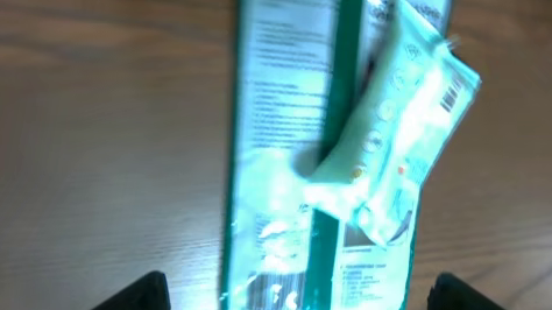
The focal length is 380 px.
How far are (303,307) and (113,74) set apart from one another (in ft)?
0.61

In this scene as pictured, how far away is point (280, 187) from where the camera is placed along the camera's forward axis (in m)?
0.23

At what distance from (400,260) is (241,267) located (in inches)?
4.51

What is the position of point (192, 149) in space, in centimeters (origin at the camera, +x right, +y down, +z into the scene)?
(-4.9, -0.3, 22.9)

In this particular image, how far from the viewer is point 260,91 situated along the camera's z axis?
220 millimetres

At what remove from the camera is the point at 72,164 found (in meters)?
0.21

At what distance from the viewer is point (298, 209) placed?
0.23m

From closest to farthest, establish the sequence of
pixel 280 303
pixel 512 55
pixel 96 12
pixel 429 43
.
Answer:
1. pixel 96 12
2. pixel 429 43
3. pixel 280 303
4. pixel 512 55

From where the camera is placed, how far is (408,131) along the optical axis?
0.23 m

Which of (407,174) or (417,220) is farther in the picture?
(417,220)

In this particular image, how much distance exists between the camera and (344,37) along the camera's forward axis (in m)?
0.22

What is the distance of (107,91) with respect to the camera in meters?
0.21

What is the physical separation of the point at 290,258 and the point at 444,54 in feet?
0.53

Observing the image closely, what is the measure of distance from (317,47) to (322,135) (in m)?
0.05

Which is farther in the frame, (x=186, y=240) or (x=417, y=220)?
(x=417, y=220)

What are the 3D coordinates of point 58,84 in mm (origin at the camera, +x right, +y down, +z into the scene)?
(-115, -37, 206)

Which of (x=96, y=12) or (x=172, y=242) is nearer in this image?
(x=96, y=12)

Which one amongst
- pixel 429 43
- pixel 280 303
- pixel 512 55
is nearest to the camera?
pixel 429 43

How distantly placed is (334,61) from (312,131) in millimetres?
43

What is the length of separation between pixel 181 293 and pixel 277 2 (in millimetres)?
187

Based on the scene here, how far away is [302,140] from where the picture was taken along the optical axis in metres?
0.23

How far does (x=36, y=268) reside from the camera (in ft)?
0.72

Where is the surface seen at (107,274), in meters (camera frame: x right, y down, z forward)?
(-0.100, 0.072, 0.230)
